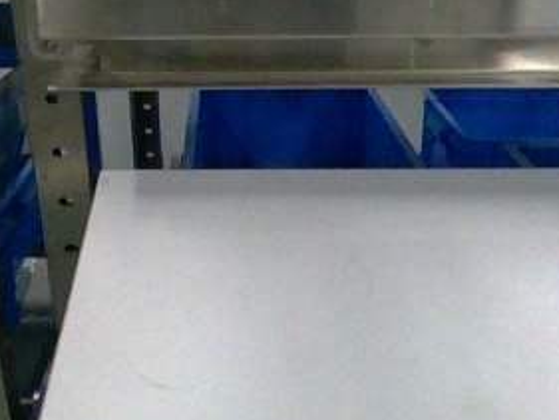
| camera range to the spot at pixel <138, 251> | 0.483 metres |
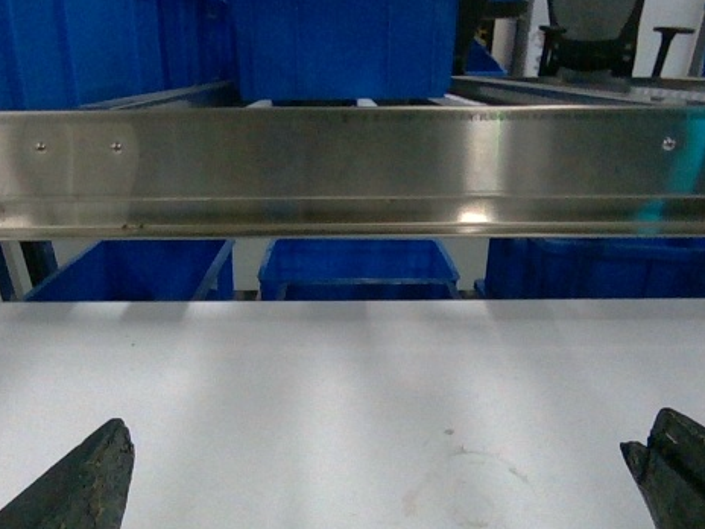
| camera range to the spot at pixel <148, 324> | 0.521 metres |
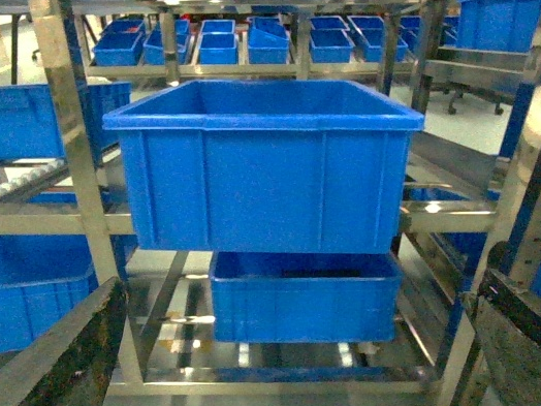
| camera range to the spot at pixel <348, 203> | 0.483 metres |
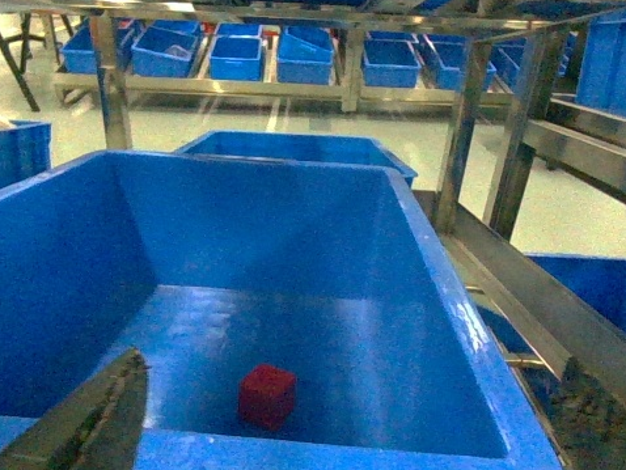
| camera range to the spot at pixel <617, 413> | 0.085 metres |
